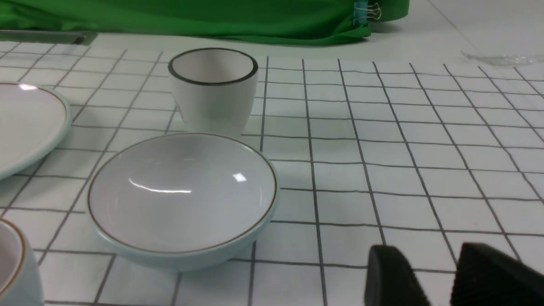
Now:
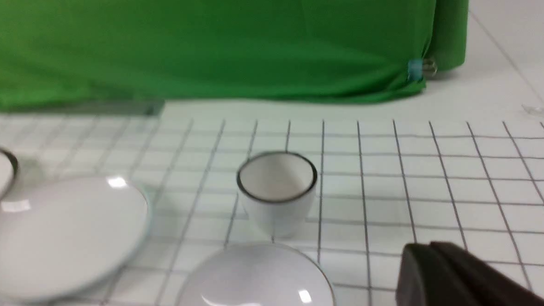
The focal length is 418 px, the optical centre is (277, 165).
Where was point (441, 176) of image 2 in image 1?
[385, 102]
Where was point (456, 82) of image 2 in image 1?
[399, 34]
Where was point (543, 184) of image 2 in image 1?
[484, 110]
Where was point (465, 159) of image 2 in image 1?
[408, 90]
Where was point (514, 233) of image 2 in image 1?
[459, 145]
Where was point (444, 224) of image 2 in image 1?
[389, 139]
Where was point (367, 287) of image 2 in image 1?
[312, 189]
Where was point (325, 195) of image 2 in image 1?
[268, 115]
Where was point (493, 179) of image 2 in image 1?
[436, 105]
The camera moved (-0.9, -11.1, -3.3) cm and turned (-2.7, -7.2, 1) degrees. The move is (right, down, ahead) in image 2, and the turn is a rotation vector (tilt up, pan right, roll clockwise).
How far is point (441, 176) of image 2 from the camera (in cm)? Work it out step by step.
Same point in image 1: (385, 102)
Lens distortion: small
Without the rotation = (385, 102) rotated by (2.7, 7.2, -1) degrees = (443, 76)
Disparity in y = 76 − 176 = -100 px
Pixels from centre = 76 − 165 = -89 px
Depth = (focal length × move down − pixels from centre × move ahead) / disparity = (418 × (-11.1) − (-89) × (-3.3)) / (-100) = (-4639.8 − 293.7) / (-100) = -4933.5 / (-100) = 49.3 cm
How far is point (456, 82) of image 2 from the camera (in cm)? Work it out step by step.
Same point in image 1: (399, 34)
Lens distortion: small
Without the rotation = (399, 34) rotated by (2.7, 7.2, -1) degrees = (458, 3)
Disparity in y = 3 − 82 = -79 px
Pixels from centre = 3 − 165 = -162 px
Depth = (focal length × move down − pixels from centre × move ahead) / disparity = (418 × (-11.1) − (-162) × (-3.3)) / (-79) = (-4639.8 − 534.6) / (-79) = -5174.4 / (-79) = 65.5 cm
